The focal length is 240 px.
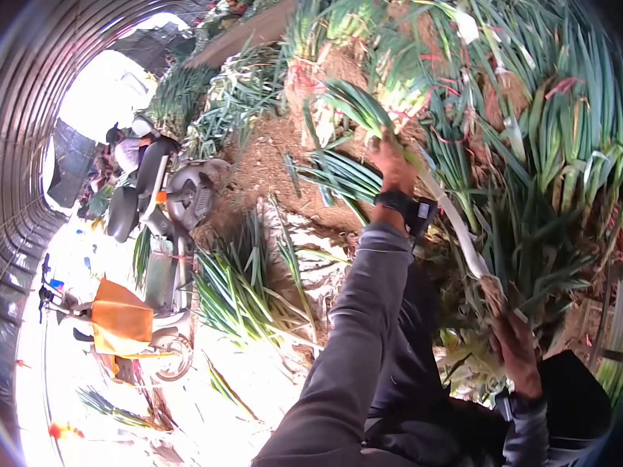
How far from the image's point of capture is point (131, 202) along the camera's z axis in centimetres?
86.3

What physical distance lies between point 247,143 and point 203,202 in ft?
1.655

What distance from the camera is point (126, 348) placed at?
0.705 metres

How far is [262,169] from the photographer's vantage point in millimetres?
1321

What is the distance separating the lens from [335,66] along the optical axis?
2.719ft

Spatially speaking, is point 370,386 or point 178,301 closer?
point 370,386

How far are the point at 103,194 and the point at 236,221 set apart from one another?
13.893 feet

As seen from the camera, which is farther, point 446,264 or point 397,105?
point 397,105

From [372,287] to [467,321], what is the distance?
45.8 centimetres

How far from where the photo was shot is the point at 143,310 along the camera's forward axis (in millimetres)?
826

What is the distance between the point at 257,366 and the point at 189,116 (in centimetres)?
244.6

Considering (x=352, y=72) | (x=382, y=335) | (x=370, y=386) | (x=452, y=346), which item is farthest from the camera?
(x=352, y=72)

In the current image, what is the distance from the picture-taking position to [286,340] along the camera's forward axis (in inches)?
32.21

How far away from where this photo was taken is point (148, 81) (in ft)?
19.285

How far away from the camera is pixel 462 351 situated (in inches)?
19.07

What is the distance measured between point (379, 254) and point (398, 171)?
16.0cm

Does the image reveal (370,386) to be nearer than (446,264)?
Yes

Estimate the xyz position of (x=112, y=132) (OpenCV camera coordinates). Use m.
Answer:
(-1.903, -0.984, 1.543)

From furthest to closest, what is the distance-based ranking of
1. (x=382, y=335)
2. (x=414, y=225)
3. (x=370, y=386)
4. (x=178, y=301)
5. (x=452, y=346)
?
(x=178, y=301)
(x=452, y=346)
(x=414, y=225)
(x=382, y=335)
(x=370, y=386)

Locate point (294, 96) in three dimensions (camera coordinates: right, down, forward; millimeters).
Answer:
(-84, -686, 1062)

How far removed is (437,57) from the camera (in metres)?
0.625

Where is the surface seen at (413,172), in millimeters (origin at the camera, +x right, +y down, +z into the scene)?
(189, -115, 407)

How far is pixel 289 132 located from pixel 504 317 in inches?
52.75
